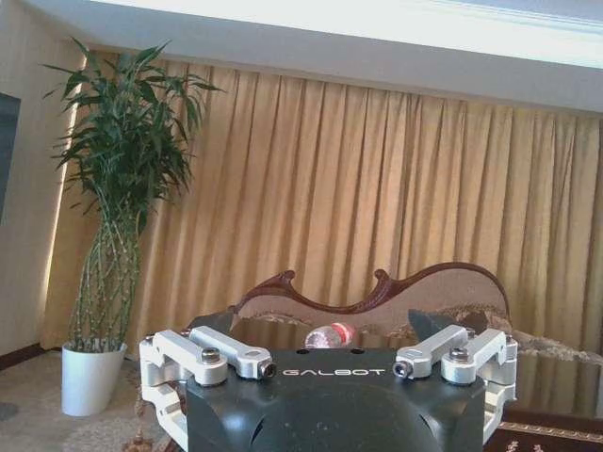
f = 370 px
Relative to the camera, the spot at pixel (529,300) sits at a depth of 110.4 in.
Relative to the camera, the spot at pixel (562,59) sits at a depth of 82.1 in.
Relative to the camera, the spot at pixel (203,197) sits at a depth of 111.3 in.
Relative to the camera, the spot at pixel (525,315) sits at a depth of 110.3 in.
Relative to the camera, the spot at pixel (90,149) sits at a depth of 80.6 in.
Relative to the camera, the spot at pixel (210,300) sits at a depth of 110.5 in.
